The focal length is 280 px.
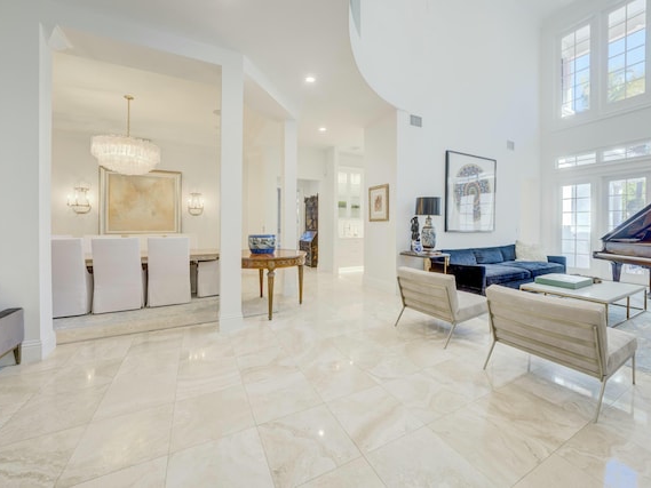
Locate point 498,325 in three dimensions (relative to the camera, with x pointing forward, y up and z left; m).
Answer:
(2.20, -0.64, -1.37)

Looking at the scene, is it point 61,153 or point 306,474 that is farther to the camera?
point 61,153

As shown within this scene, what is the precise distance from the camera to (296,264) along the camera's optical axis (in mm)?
3551

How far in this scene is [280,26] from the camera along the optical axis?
8.81ft

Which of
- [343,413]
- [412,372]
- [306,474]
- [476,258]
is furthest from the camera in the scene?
[476,258]

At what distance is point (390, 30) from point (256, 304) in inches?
181

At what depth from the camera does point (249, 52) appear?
9.98ft

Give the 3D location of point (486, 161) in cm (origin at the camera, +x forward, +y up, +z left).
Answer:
(581, 171, -337)

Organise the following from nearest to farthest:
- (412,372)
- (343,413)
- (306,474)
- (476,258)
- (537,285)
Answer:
(306,474)
(343,413)
(412,372)
(537,285)
(476,258)

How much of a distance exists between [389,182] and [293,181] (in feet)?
5.44

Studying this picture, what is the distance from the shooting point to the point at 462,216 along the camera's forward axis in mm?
5471

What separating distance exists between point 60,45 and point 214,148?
171 inches

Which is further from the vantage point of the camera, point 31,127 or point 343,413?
point 31,127

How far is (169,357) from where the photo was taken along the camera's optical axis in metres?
2.50

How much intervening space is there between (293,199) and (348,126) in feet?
6.77

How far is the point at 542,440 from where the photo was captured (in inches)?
58.2

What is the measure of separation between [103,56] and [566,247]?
8.80m

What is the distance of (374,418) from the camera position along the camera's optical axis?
5.48ft

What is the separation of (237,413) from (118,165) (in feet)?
15.0

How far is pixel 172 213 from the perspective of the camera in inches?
256

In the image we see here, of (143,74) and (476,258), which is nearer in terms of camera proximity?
(143,74)

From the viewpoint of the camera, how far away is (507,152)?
6.21m

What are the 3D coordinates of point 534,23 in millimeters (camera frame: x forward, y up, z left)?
(6852, 5439, -5169)
